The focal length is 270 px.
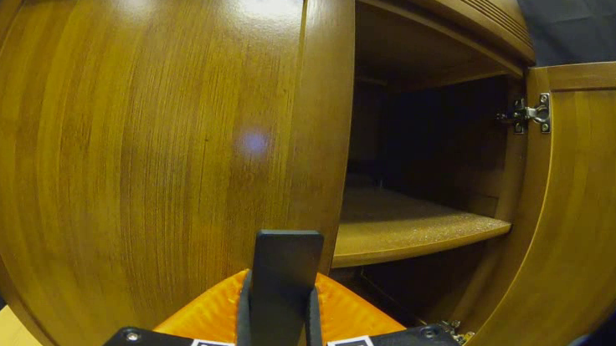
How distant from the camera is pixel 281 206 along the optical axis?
0.505 feet

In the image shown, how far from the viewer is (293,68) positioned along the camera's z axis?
14.0 centimetres

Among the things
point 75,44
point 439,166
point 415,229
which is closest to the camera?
point 75,44

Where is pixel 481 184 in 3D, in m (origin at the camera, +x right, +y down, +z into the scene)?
(0.259, 0.027, 0.340)

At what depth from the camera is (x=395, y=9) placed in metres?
0.16

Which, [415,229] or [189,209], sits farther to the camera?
[415,229]

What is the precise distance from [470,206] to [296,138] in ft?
1.12

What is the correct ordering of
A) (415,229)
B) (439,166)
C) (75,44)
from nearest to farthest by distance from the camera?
1. (75,44)
2. (415,229)
3. (439,166)

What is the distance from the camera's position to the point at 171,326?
77mm

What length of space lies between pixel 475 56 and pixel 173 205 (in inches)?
11.97

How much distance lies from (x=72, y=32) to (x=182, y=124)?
0.10 m

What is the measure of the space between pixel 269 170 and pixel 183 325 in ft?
0.33

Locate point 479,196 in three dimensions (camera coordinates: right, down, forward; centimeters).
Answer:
(25.8, 4.8, 34.1)

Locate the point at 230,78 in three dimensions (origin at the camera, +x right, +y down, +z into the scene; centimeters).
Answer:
(-4.1, -5.7, 13.0)

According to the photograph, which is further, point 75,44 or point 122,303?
point 122,303

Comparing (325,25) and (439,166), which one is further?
(439,166)

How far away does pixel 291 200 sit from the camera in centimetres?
15.4

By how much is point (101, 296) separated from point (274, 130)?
0.591ft

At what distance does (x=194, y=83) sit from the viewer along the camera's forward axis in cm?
12.4

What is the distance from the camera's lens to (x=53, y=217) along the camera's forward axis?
4.23 inches

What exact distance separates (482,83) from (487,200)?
0.642 ft

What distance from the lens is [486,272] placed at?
0.30 meters

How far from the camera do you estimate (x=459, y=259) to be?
0.36 m
